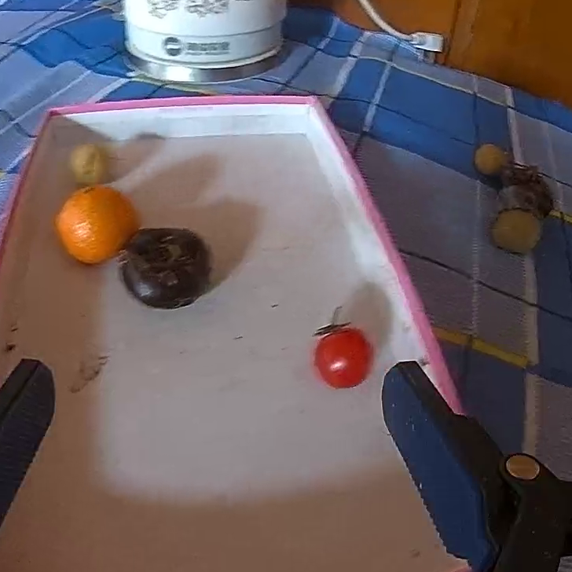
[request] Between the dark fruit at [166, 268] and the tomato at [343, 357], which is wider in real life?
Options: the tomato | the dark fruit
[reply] the dark fruit
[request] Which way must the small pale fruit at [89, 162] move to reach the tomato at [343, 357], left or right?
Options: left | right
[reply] right
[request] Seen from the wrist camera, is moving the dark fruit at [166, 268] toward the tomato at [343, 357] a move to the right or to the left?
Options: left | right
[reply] right
